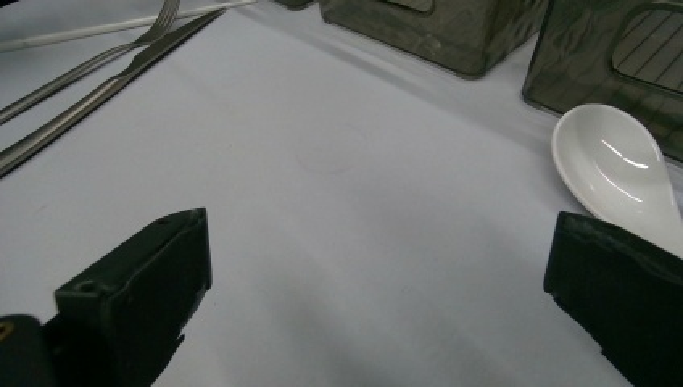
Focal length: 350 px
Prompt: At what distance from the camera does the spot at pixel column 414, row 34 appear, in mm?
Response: 223 mm

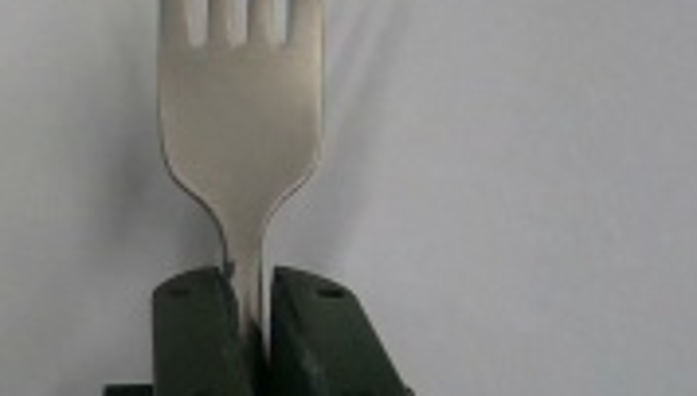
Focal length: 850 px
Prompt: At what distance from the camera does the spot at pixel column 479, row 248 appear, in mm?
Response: 147 mm

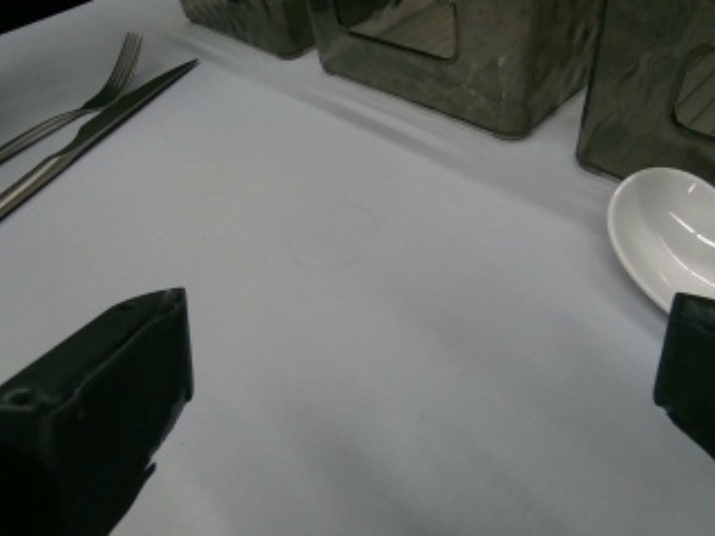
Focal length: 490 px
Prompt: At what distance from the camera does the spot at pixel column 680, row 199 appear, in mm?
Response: 162 mm

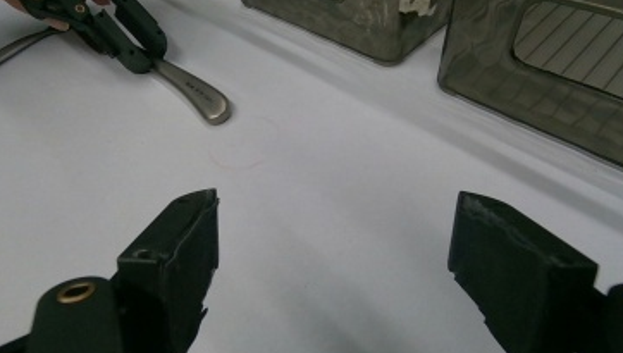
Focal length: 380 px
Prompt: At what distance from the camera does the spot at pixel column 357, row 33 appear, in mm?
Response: 226 mm

